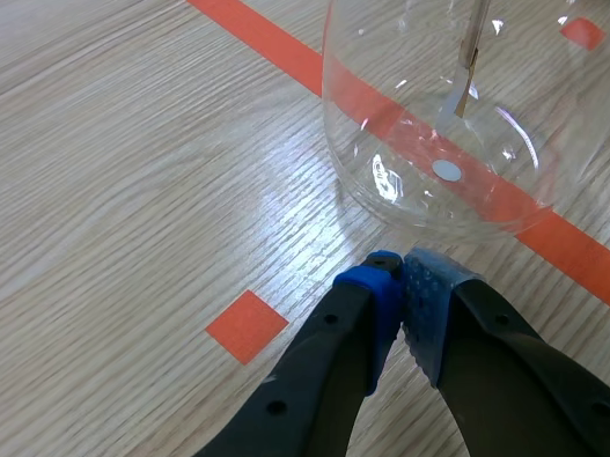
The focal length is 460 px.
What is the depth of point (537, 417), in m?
0.070
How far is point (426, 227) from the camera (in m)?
0.170
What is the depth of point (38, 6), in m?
0.241
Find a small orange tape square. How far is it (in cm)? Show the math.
Position in the image: (249, 323)
Endpoints: (225, 347), (267, 305)
Apparent size = sqrt((267 - 225)**2 + (347 - 305)**2) = 59 px
Actual size ~ 1.9 cm
Depth = focal length * actual size / apparent size = 460 * 1.9 / 59 = 14.8 cm
